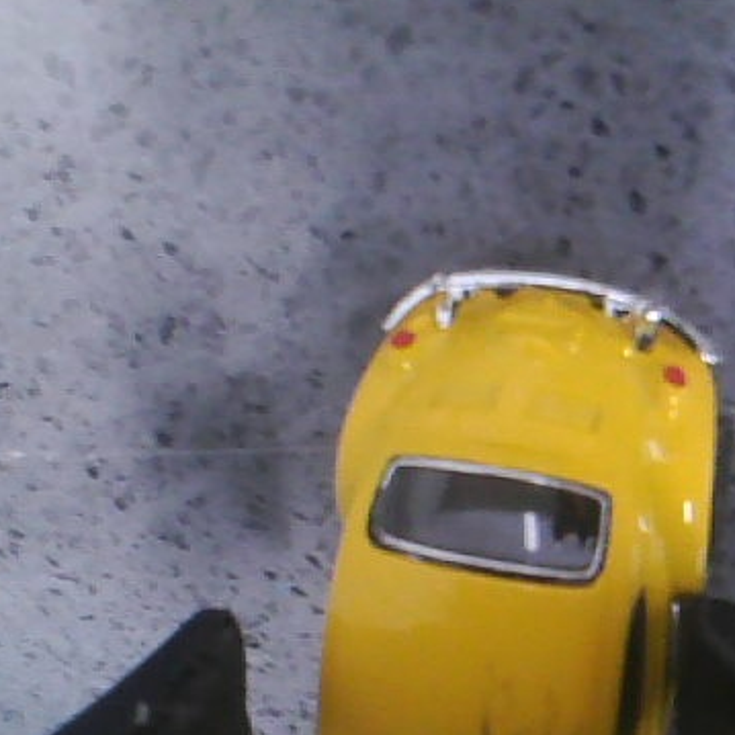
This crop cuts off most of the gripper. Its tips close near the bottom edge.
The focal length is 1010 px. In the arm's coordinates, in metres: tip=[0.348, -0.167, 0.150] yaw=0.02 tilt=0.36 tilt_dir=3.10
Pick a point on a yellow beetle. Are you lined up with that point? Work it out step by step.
Yellow beetle: at (527, 445)
Going straight down, the gripper lands at: (450, 727)
Offset right in the image ≈ 0.005 m
Offset up in the image ≈ 0.034 m
Image right, in the arm's axes = (cos(yaw), sin(yaw)) = (cos(0.02), sin(0.02)) = (1.000, 0.020)
Image up, in the arm's axes = (-sin(yaw), cos(yaw)) = (-0.020, 1.000)
Move = offset right * image right + offset up * image up = 0.005 * (1.000, 0.020) + 0.034 * (-0.020, 1.000) = (0.004, 0.034) m
Goal = tip + move = (0.348, -0.167) + (0.004, 0.034) = (0.352, -0.133) m
Length of the move = sqrt(0.004^2 + 0.034^2) = 0.034 m
Lined up (within 0.02 m)? 0.034 >= 0.02, so no
